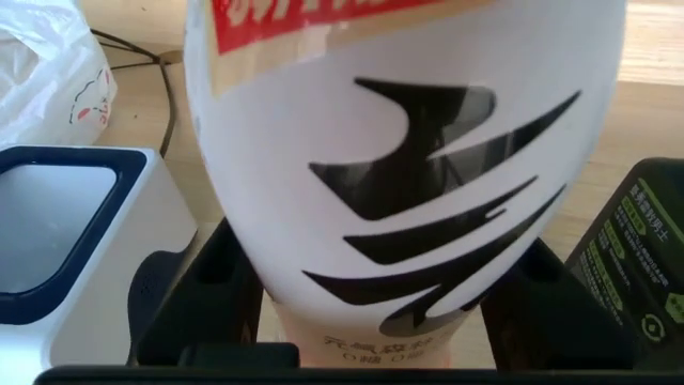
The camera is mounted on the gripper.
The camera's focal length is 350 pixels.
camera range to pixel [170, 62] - 398 millimeters
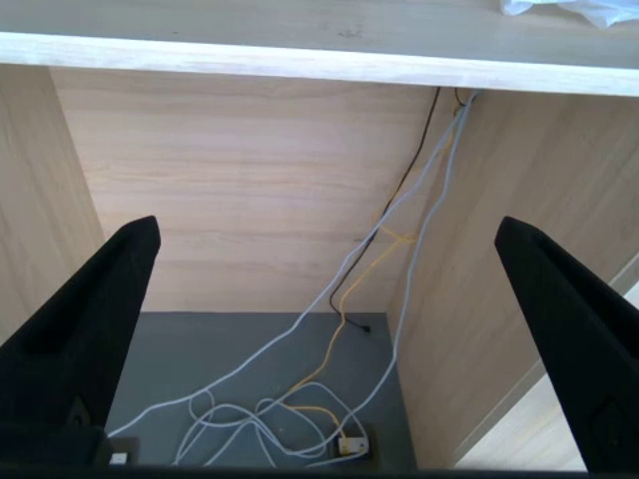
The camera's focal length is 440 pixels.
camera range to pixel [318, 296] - 1202 millimeters
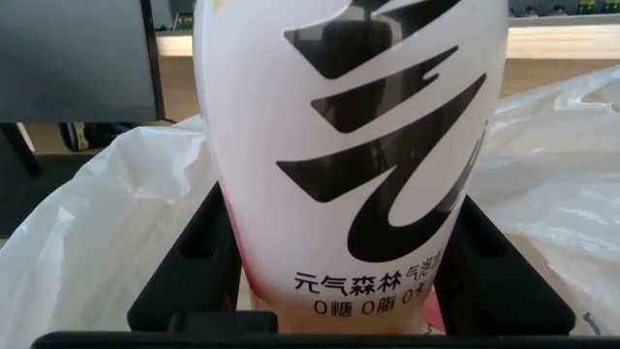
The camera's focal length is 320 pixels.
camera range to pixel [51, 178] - 402 millimeters
